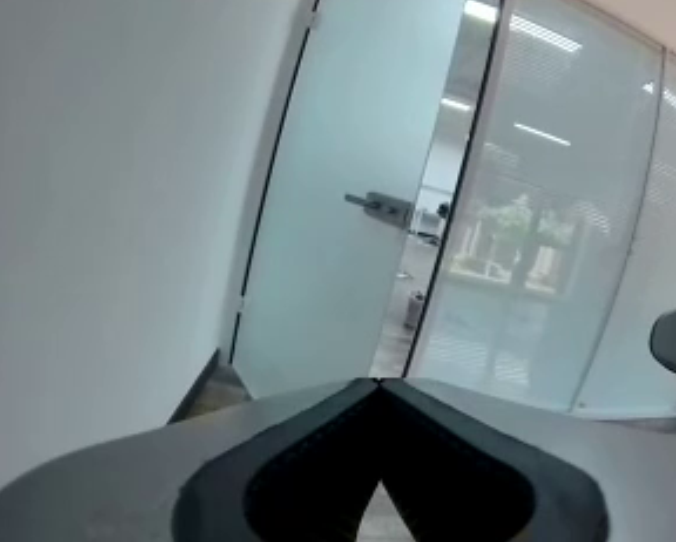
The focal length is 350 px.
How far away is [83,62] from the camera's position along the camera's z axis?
15.33 inches

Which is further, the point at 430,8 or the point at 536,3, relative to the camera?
the point at 536,3

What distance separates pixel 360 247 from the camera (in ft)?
3.524

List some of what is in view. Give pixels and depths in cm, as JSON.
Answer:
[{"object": "door", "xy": [364, 174], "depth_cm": 106.5}]

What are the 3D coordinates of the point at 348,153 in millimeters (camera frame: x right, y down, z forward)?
(33, -390, 1132)

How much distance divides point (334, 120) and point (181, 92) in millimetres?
621

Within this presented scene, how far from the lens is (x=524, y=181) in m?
1.578

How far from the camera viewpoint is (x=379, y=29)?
3.356 ft

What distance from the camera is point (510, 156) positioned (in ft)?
5.074

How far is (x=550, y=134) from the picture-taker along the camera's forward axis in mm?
1513

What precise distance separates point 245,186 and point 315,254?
0.517 metres

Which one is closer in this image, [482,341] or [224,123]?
[224,123]

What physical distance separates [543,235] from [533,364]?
735 mm

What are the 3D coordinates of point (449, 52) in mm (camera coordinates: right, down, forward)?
(295, -577, 797)

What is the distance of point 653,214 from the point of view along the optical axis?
1.594m

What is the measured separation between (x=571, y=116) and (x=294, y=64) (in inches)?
56.34

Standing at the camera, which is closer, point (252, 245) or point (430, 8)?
point (430, 8)

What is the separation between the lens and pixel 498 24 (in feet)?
4.496
